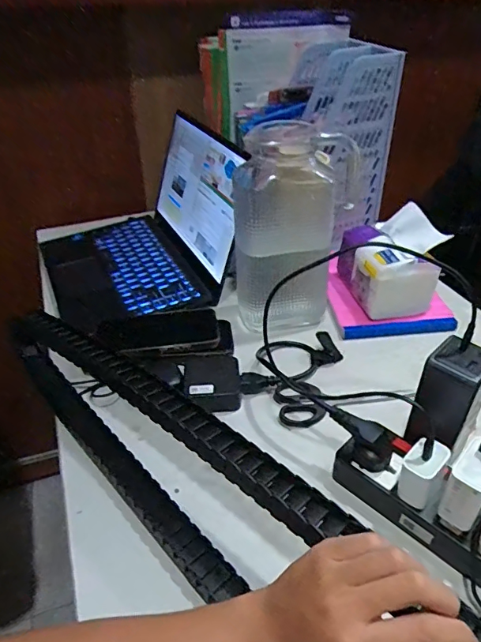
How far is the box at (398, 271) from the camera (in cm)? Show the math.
Edges: (408, 202), (408, 317)
Actual size ≈ 15.9 cm
Apparent size = 317 − 202 = 115 px
Focal length ≈ 470 px
Distance = focal length × actual size ÷ apparent size = 470 × 15.9 ÷ 115 = 65.0 cm
